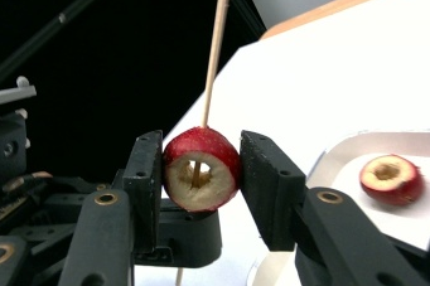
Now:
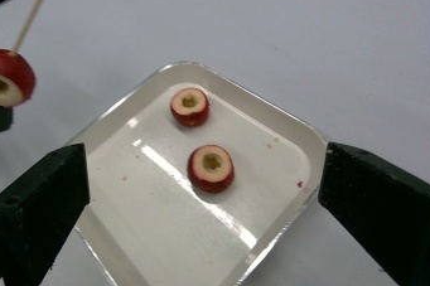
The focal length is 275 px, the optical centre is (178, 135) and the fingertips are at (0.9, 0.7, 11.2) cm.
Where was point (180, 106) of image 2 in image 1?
[376, 181]
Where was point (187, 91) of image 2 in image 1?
[375, 162]
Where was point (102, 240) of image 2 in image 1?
out of view
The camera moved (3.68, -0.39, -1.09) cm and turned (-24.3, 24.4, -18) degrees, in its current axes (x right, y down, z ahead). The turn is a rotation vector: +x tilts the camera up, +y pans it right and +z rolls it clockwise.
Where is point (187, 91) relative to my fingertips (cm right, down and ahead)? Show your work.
Same point in image 1: (375, 162)
Lens distortion: small
Corrected for the turn = (375, 162) rotated by (24.3, -24.4, 18) degrees = (237, 83)
Shift in x = 237 - 187 = 50 px
Pixels from centre = 237 - 178 = 59 px
Depth = (focal length * move right - pixels from centre * move ahead) / shift = (275 * 3.68 - 59 * (-1.09)) / 50 = (1012 - (-64.31)) / 50 = 1076.31 / 50 = 21.5 cm
Right of the camera = (x - centre x) * depth / focal length = (187 - 178) * 21.5 / 275 = 0.7 cm
Down from the camera = (y - centre y) * depth / focal length = (91 - 135) * 21.5 / 275 = -3.4 cm
Offset = (right, down, depth) - fingertips = (0.7, -3.4, 21.5) - (0.9, 0.7, 11.2) = (-0.2, -4.1, 10.3) cm
Would the fingertips close on that exact spot? no
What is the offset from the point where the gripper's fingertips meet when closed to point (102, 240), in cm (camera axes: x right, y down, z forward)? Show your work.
Same point in image 1: out of view, so can't triangulate
Depth by eye ≈ 17.7 cm
Right of the camera = (x - centre x) * depth / focal length = (102 - 178) * 17.7 / 275 = -4.9 cm
Down from the camera = (y - centre y) * depth / focal length = (240 - 135) * 17.7 / 275 = 6.8 cm
Offset = (right, down, depth) - fingertips = (-4.9, 6.8, 17.7) - (0.9, 0.7, 11.2) = (-5.8, 6.1, 6.5) cm
Would the fingertips close on that exact spot? no
